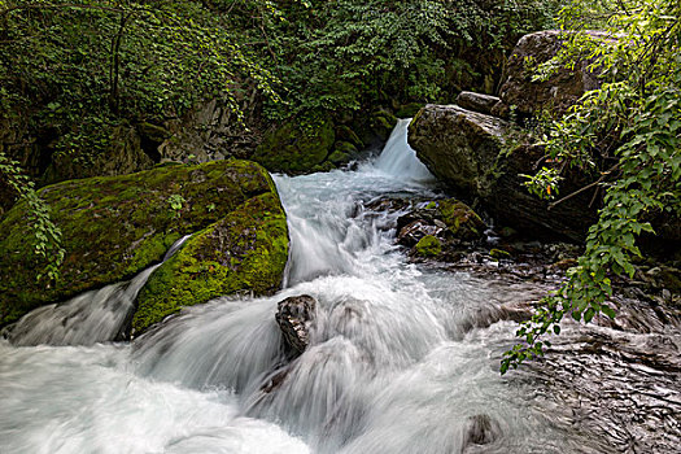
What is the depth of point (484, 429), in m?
2.221
